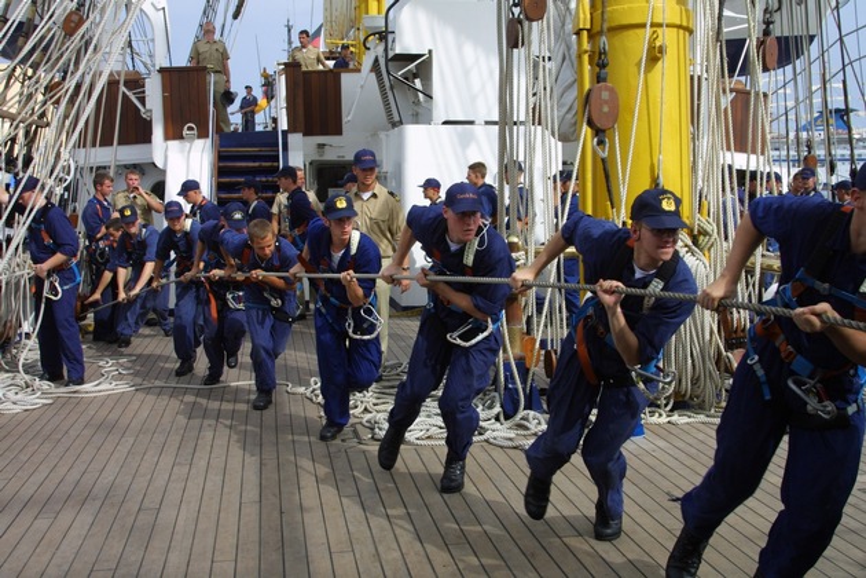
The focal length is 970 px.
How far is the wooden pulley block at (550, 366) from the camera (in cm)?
601.2
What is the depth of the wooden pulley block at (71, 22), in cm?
817.2
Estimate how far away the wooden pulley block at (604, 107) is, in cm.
562.3
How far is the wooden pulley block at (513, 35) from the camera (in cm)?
644.5
